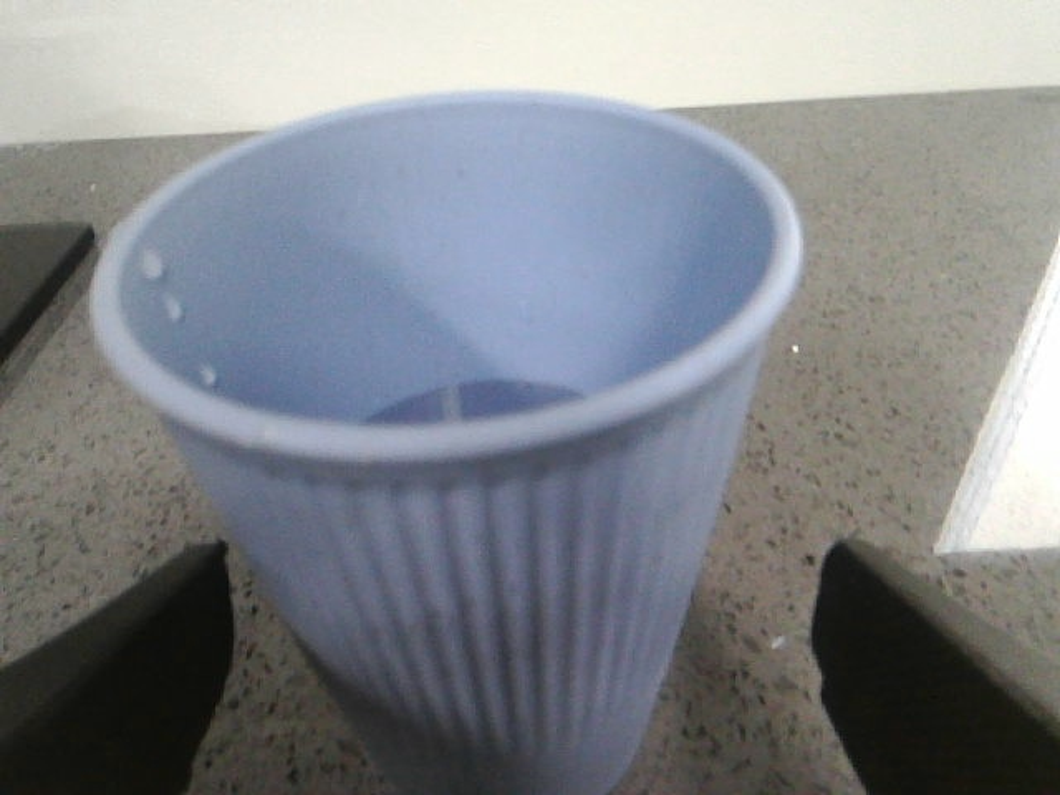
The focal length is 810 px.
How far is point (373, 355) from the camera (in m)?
0.144
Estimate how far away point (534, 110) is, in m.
0.130
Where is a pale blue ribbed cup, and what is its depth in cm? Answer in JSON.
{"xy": [443, 338], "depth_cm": 15.1}
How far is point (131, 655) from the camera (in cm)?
8.1
